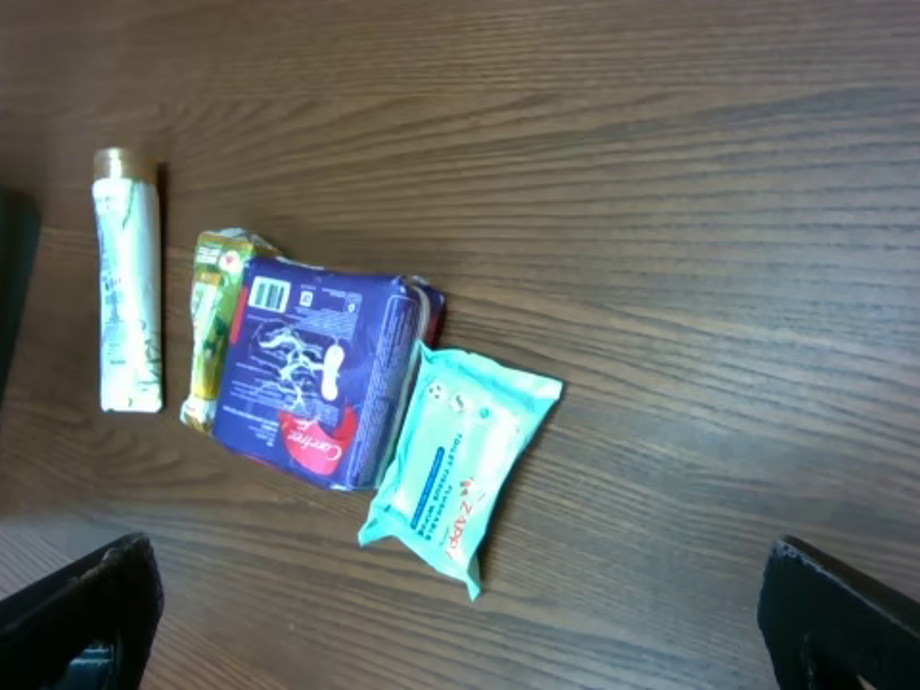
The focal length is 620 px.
Q: If the robot clears objects from left to right in the image, which does it pick first, the barcode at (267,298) or the pale green plastic pouch?
A: The barcode
Q: Is it untrue that the pale green plastic pouch is not right of the purple Carefree pack?
A: Yes
Q: For someone being photographed and looking back at this camera, is the barcode on their right or left?
A: Right
Q: Gripper's leading side when heading for the purple Carefree pack, camera view: right or left?
A: Left
